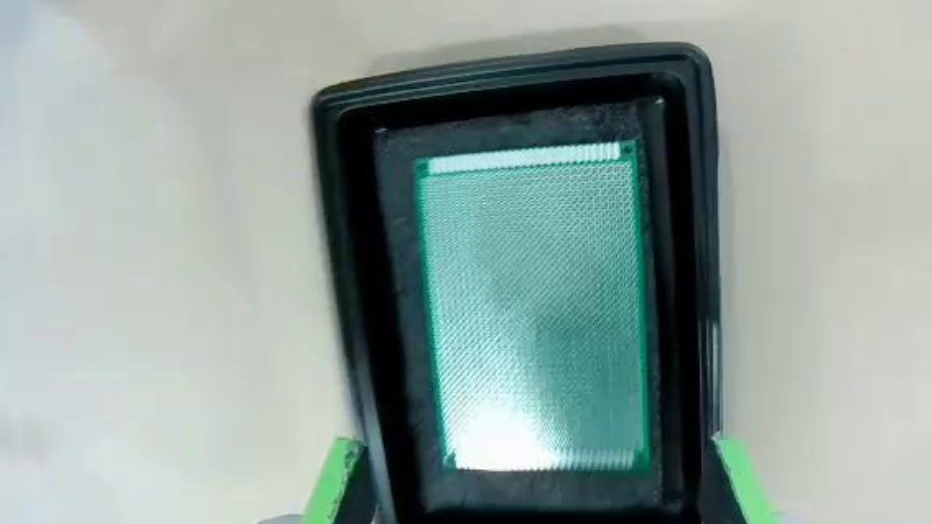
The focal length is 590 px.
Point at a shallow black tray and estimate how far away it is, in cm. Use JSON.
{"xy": [381, 122], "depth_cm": 20.8}
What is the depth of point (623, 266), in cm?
20.7
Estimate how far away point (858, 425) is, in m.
0.212
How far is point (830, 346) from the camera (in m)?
0.210
